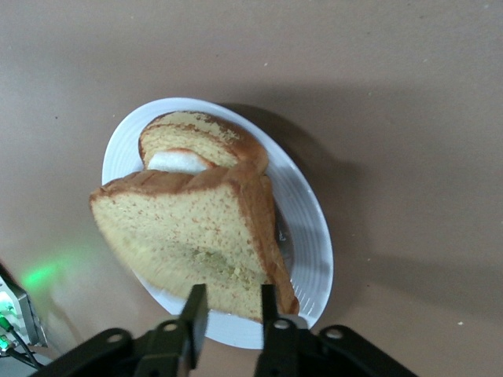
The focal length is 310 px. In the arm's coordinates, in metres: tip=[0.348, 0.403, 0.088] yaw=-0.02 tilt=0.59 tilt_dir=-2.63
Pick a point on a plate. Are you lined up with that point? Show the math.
Plate: pixel (302, 229)
Spot straight below the gripper: (253, 276)
Offset right in the image: about 0.017 m
Offset up in the image: about 0.017 m
Image right, in the arm's axes = (cos(yaw), sin(yaw)) = (cos(-0.02), sin(-0.02)) = (1.000, -0.020)
Image up, in the arm's axes = (-sin(yaw), cos(yaw)) = (0.020, 1.000)
Move = offset right * image right + offset up * image up = 0.017 * (1.000, -0.020) + 0.017 * (0.020, 1.000) = (0.017, 0.017) m
Target = tip + move = (0.348, 0.403) + (0.017, 0.017) = (0.365, 0.420) m
Distance to move = sqrt(0.017^2 + 0.017^2) = 0.024 m
Lined up (within 0.02 m)? 0.024 >= 0.02, so no
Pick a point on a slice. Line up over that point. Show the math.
Slice: pixel (184, 229)
Spot straight below the gripper: (253, 276)
Offset right in the image: about -0.048 m
Offset up in the image: about 0.020 m
Image right, in the arm's axes = (cos(yaw), sin(yaw)) = (cos(-0.02), sin(-0.02)) = (1.000, -0.020)
Image up, in the arm's axes = (-sin(yaw), cos(yaw)) = (0.020, 1.000)
Move = offset right * image right + offset up * image up = -0.048 * (1.000, -0.020) + 0.020 * (0.020, 1.000) = (-0.048, 0.021) m
Target = tip + move = (0.348, 0.403) + (-0.048, 0.021) = (0.300, 0.424) m
Distance to move = sqrt((-0.048)^2 + 0.021^2) = 0.052 m
Lined up before moving (within 0.02 m)? 0.052 >= 0.02, so no
